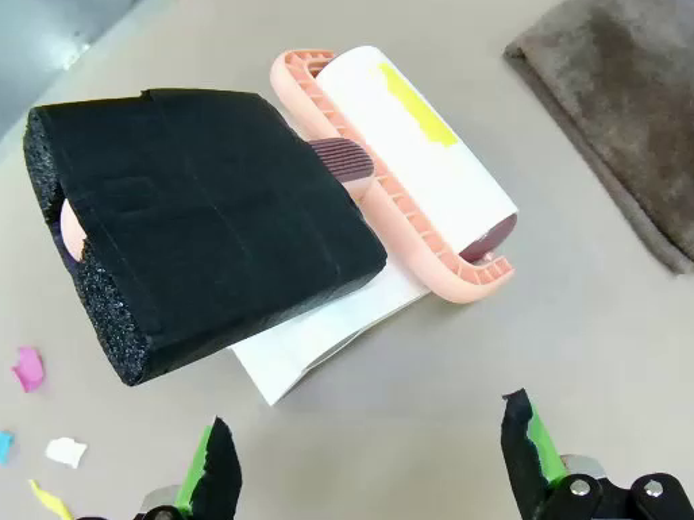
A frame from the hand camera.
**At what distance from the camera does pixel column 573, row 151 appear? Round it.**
9 inches

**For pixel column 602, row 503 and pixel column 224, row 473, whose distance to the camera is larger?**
pixel column 224, row 473

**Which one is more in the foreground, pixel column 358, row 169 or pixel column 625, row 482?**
pixel column 358, row 169

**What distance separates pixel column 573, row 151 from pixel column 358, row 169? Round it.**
5 inches

